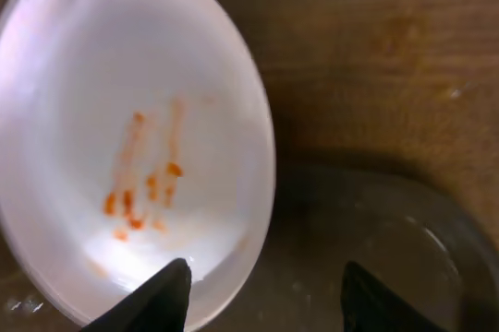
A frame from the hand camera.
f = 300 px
How far apart sideways are the gripper tips and the tray at pixel (405, 249), and in what direction? Answer in millimeters.
Answer: From here, 60 millimeters right.
The plate at pixel (128, 158): how far in front of the fingers, along the direction the hand points? Answer in millimeters.
Answer: 74 millimeters along the approach axis.
Align with the plate at pixel (128, 158): left or right?
Answer: Left for the plate at pixel (128, 158).
Tell me the up/down offset of the plate at pixel (128, 158) relative to the end effector's line of sight in the wrist image. Answer in millimeters.
Answer: 8 millimeters up in the wrist view.
If the end effector travels 10 millimeters straight along where it's pointed, does it stop short of the tray at pixel (405, 249)? Yes or no?
Answer: Yes
